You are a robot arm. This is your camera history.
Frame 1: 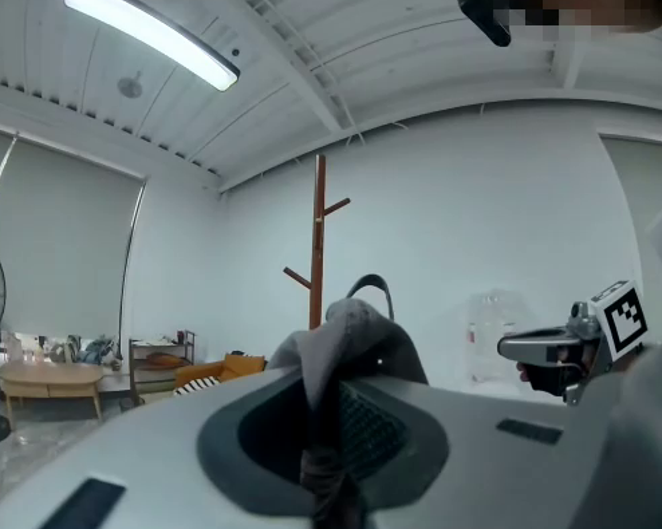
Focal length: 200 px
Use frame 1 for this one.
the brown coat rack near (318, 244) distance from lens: 0.53 m
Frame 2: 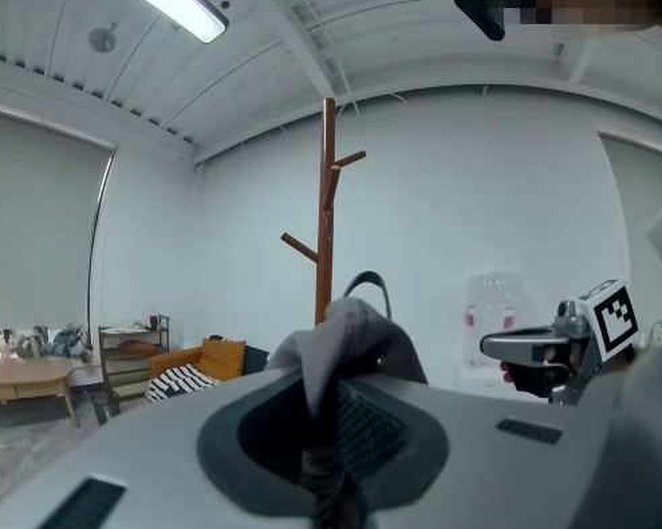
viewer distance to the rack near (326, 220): 0.41 m
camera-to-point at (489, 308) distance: 0.87 m
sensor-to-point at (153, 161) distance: 1.60 m
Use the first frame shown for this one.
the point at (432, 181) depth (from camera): 1.33 m
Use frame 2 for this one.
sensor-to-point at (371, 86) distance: 1.23 m
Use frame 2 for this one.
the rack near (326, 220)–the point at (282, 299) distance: 1.21 m
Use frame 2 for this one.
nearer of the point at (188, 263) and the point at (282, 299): the point at (282, 299)
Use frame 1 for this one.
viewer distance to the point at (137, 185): 1.64 m
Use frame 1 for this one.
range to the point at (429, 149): 1.38 m
